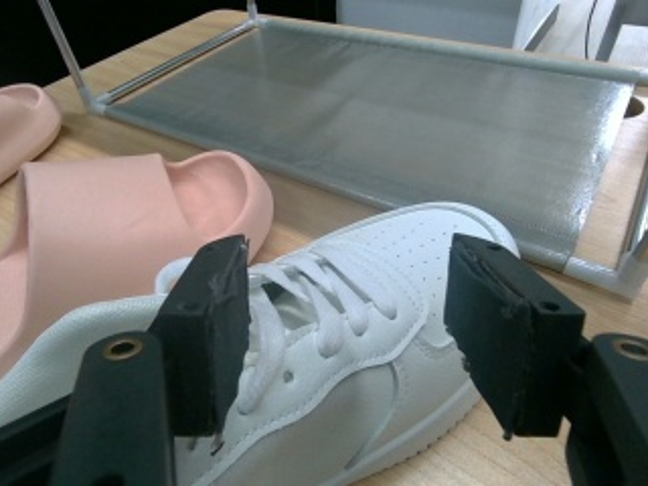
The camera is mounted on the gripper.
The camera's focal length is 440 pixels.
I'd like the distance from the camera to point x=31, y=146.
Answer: 38.2 centimeters
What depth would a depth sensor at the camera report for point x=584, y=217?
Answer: 27.7 centimeters
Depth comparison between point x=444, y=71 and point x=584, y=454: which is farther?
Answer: point x=444, y=71
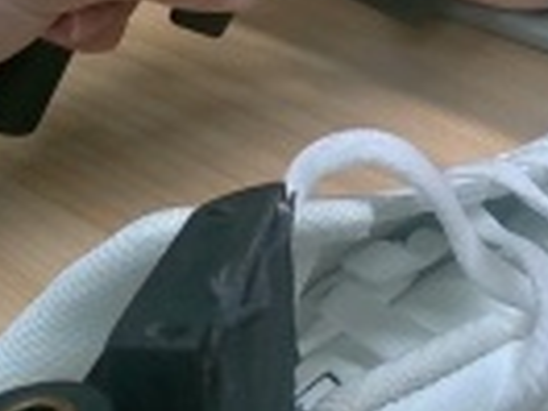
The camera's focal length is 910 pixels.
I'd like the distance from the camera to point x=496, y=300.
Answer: 13.4 centimeters
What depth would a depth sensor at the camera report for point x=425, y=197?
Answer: 13.8 centimeters
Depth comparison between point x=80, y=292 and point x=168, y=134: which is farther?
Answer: point x=168, y=134
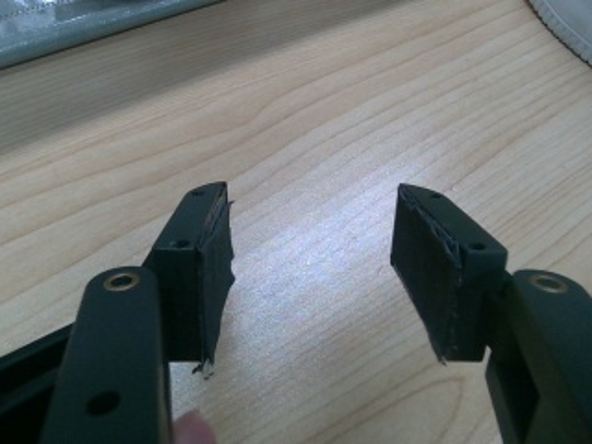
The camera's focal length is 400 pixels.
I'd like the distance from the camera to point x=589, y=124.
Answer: 19.2 centimeters
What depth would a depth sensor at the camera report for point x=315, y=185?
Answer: 15.5 centimeters
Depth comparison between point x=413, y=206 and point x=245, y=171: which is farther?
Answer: point x=245, y=171
